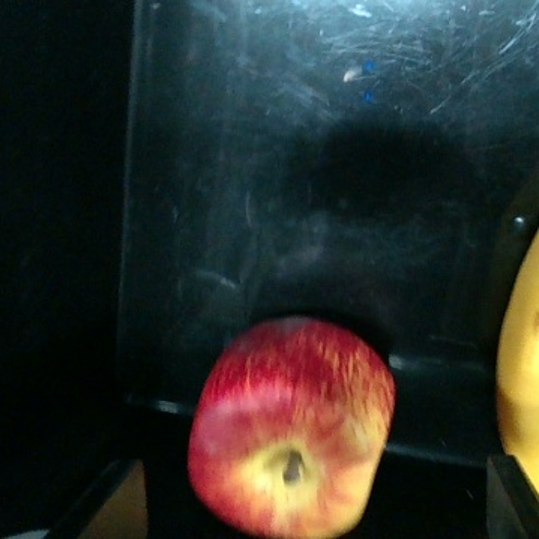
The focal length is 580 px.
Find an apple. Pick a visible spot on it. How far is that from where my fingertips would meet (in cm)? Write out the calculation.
Where the fingertips would meet: pixel (319, 471), depth ~ 16.4 cm
Apple: pixel (293, 428), depth ~ 17.9 cm
Ahead = object depth - fingertip depth = 17.9 - 16.4 = 1.5 cm
Right of the fingertips ~ -0.9 cm
Down from the fingertips ~ -0.8 cm
Straight-line distance = sqrt(ahead**2 + right**2 + down**2) = sqrt(1.5**2 + (-0.9)**2 + (-0.8)**2) = 1.9 cm
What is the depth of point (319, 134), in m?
0.210
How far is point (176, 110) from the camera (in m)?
0.209
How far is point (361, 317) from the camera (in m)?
0.234
